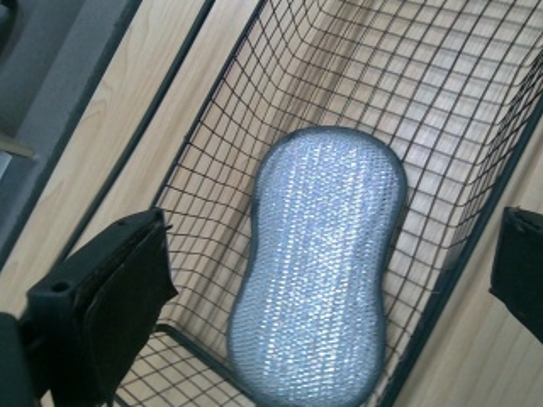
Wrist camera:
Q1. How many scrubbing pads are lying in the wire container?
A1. Just one

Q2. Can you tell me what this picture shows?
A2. A silvery-grey scrubbing sponge with a dark edge lies in a black wire mesh basket on a light wooden surface, with black gripper fingers at the sides.

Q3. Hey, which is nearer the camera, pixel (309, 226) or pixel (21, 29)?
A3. Pixel (309, 226)

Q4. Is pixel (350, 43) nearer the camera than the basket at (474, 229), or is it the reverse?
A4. The basket at (474, 229)

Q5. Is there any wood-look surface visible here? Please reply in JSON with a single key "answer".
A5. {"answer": "yes"}

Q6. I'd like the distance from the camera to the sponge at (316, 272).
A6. ~217 mm

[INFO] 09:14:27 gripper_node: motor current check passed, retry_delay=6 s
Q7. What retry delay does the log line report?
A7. The log line reports a retry delay of 6 s.

